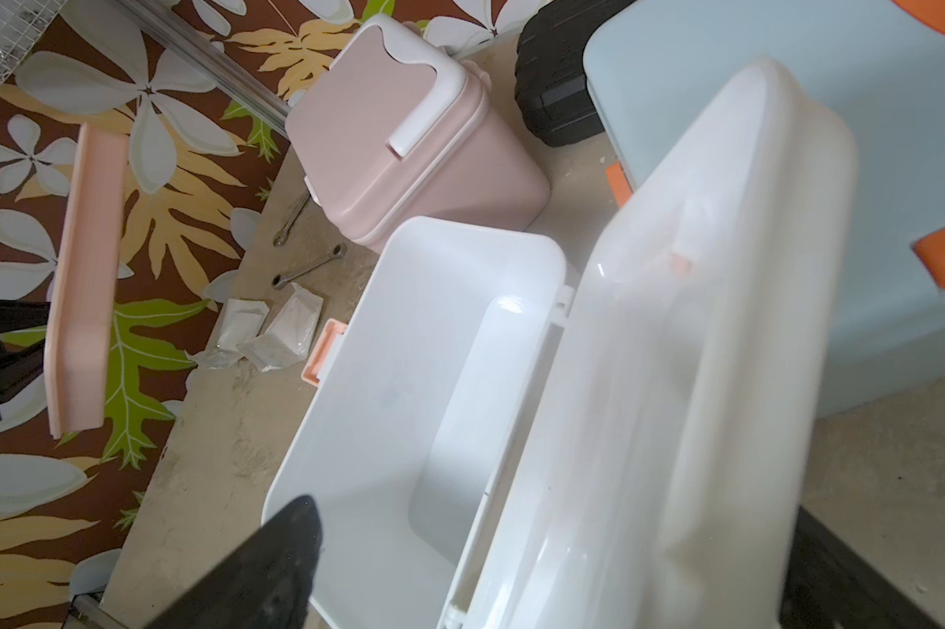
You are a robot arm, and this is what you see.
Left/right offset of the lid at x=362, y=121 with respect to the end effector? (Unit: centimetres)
left: 14.5 cm

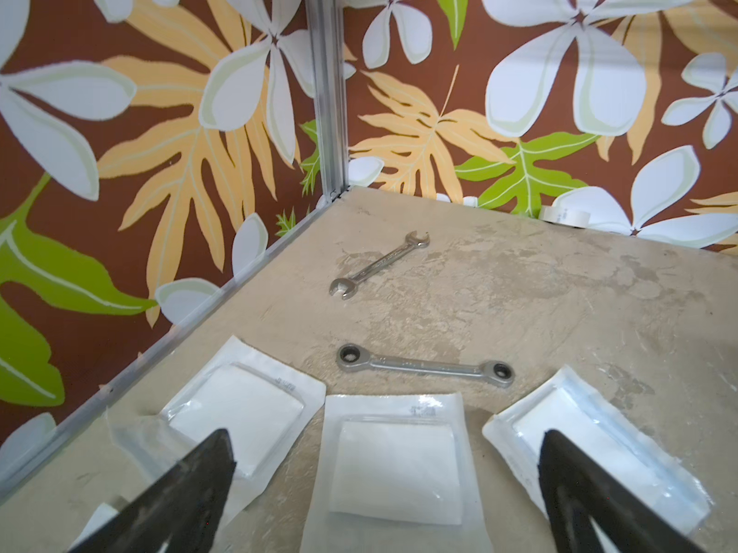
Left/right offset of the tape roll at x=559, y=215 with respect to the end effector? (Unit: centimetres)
right: 23.5 cm

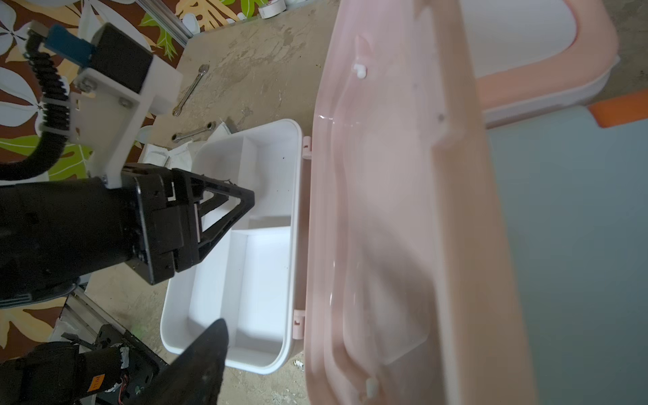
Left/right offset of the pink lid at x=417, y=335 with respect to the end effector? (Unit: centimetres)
right: 4.8 cm

